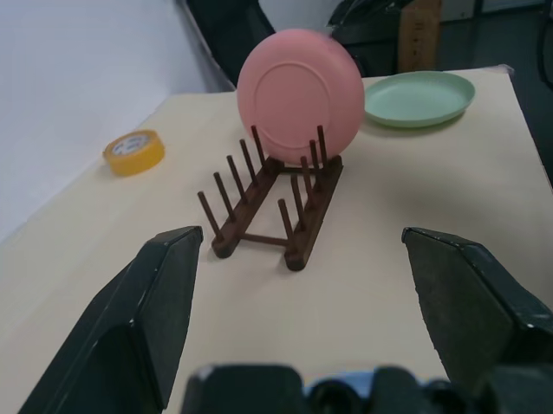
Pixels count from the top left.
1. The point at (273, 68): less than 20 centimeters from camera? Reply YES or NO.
NO
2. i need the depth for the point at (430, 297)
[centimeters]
8.9 centimeters
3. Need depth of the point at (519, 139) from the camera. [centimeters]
46.7 centimeters
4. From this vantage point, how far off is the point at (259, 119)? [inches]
19.3 inches
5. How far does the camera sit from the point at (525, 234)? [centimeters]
35.2 centimeters
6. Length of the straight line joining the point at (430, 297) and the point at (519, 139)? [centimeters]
49.4 centimeters
